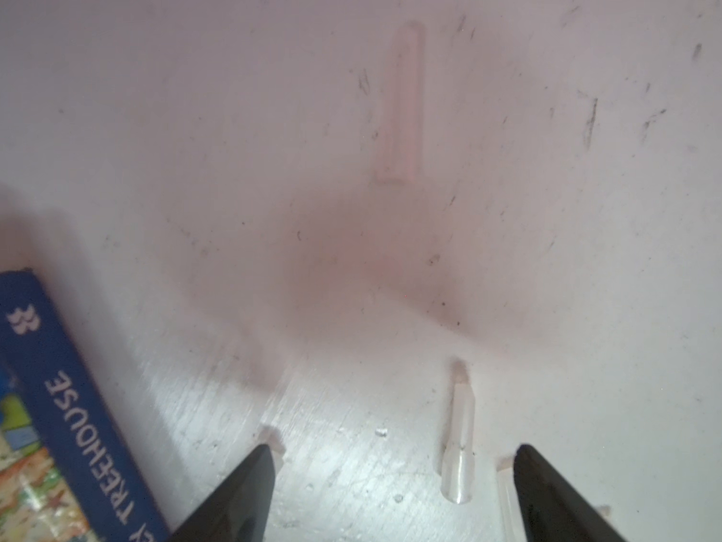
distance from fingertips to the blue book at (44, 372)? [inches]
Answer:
3.8
